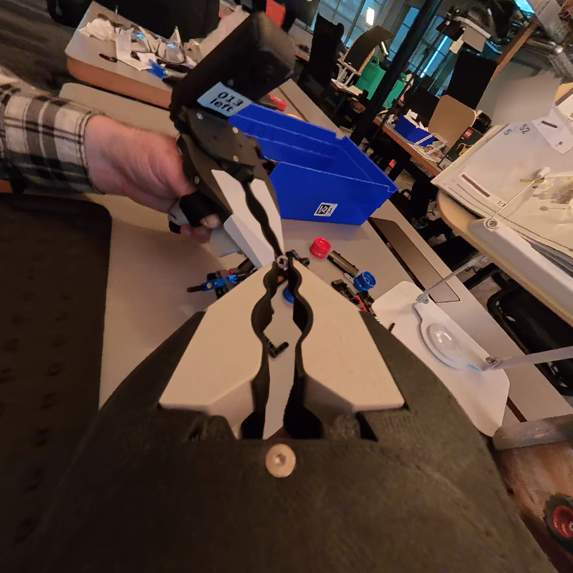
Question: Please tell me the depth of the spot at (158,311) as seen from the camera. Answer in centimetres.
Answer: 24.9

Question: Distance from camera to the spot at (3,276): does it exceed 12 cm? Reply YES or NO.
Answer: YES

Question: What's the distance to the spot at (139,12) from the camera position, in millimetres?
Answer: 743

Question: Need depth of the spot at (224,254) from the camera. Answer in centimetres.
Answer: 23.1

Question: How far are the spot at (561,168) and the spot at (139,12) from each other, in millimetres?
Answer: 1111

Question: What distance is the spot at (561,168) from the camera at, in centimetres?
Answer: 28.3

